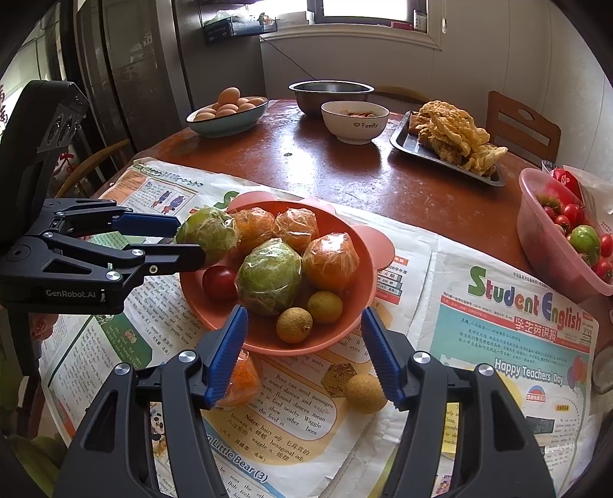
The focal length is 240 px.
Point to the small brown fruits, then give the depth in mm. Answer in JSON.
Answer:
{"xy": [294, 325], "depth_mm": 141}

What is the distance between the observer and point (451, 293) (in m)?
0.171

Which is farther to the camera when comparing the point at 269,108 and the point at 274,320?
the point at 269,108

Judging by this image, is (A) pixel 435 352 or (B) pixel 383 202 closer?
(A) pixel 435 352

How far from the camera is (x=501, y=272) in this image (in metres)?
0.169

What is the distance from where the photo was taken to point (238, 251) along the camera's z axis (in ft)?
0.607

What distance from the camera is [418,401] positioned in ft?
0.172

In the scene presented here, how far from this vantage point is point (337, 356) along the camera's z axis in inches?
5.88

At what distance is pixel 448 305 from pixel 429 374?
0.424 ft

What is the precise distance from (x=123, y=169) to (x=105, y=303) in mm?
505

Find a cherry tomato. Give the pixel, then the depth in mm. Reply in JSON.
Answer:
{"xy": [219, 282], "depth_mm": 166}

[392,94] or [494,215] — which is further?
[392,94]

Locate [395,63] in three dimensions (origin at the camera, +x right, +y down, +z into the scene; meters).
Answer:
(0.434, -0.897, 0.782)

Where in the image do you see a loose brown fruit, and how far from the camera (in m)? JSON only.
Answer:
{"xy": [364, 388], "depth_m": 0.114}

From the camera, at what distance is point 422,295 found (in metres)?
0.173

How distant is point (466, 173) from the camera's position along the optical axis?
26.8 centimetres

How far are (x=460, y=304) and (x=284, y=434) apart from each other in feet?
0.552

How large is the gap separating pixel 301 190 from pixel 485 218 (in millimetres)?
242

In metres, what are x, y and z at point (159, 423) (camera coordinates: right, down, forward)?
(-0.106, 0.125, 0.113)

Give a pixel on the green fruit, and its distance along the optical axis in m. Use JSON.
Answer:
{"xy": [268, 276], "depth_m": 0.148}

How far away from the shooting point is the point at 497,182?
0.256 metres
